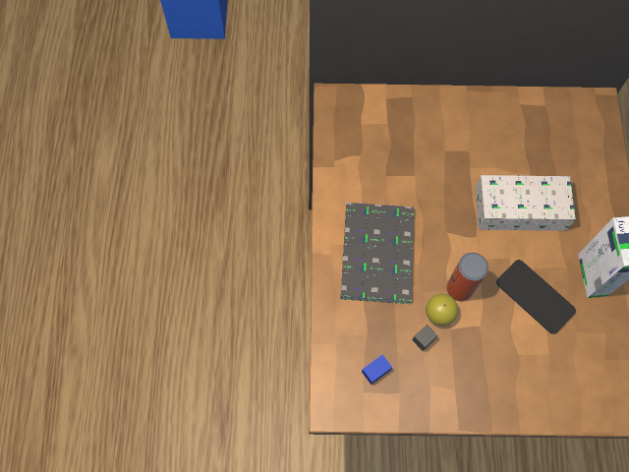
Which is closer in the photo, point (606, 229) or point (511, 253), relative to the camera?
point (606, 229)

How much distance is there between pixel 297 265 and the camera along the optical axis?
2211 mm

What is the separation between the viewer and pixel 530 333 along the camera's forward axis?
4.724ft

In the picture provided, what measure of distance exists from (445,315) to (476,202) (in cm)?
27.1

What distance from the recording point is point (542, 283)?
1469mm

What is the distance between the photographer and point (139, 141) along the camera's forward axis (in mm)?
2358

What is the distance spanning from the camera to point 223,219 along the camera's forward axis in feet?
7.42

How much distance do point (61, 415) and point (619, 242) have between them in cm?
149.3

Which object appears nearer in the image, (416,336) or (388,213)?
(416,336)

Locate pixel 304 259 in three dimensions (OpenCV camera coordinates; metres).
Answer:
(-0.030, 0.068, 2.217)

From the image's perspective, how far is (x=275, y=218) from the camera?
226.4 cm

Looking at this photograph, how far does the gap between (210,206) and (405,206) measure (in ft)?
2.98

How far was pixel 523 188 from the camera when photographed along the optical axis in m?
1.49

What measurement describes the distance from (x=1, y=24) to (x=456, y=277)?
1.89 m

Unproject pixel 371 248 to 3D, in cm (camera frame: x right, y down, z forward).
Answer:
(11.0, 2.4, 148.1)

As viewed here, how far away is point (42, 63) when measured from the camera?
2460 millimetres

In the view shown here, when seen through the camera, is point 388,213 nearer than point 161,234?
Yes

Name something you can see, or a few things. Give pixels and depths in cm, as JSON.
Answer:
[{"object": "phone", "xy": [536, 296], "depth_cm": 145.9}, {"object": "box", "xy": [606, 259], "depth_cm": 136.4}]
